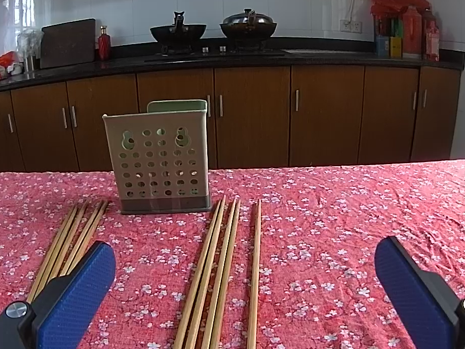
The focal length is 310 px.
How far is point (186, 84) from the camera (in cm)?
147.3
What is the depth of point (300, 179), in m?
0.53
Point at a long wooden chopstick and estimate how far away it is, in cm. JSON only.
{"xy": [208, 238], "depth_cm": 36.0}
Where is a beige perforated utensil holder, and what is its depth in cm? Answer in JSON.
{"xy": [157, 149], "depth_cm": 38.8}
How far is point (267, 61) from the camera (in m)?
1.49
